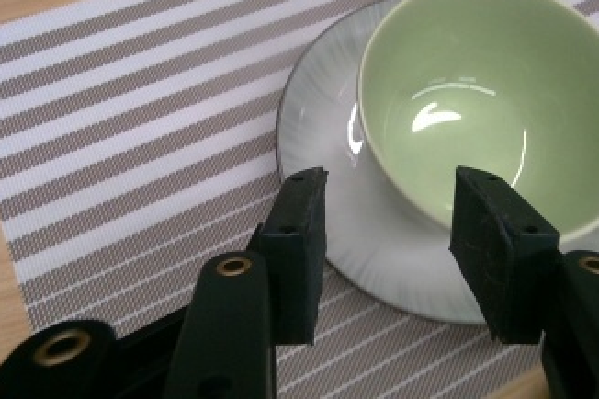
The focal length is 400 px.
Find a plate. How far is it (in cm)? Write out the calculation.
Pixel: (386, 245)
Edge pixels: (327, 30), (397, 308)
Size in pixels = √((397 - 327)² + (308 - 30)²) = 287 px
Physical size ≈ 14.5 cm
Depth = focal length · physical size / size in pixels = 400 · 14.5 / 287 = 20.2 cm
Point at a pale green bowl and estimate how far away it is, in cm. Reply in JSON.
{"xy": [498, 91], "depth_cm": 21.9}
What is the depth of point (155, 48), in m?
0.236
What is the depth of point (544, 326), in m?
0.076
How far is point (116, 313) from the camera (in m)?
0.192
